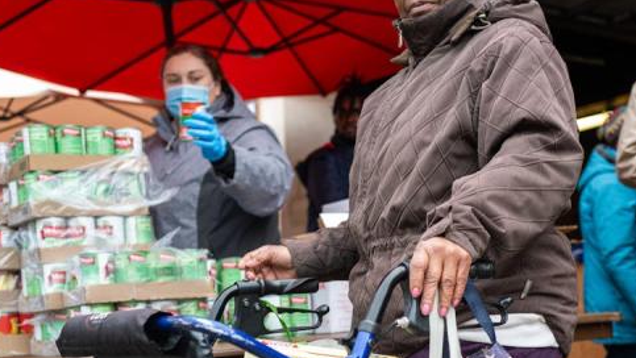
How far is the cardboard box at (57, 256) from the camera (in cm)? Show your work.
Edges: (21, 255), (85, 247)
Real size ≈ 20.6 cm
Size in the image = √((85 − 21)² + (255 − 247)²) = 64 px
Focal length ≈ 990 px
Distance from the camera = focal length × real size ÷ size in the image = 990 × 20.6 ÷ 64 = 318.7 cm
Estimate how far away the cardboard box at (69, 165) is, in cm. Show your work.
Edges: (8, 172), (118, 155)
Real size ≈ 37.2 cm
Size in the image = √((118 − 8)² + (172 − 155)²) = 111 px
Distance from the camera = focal length × real size ÷ size in the image = 990 × 37.2 ÷ 111 = 331.8 cm
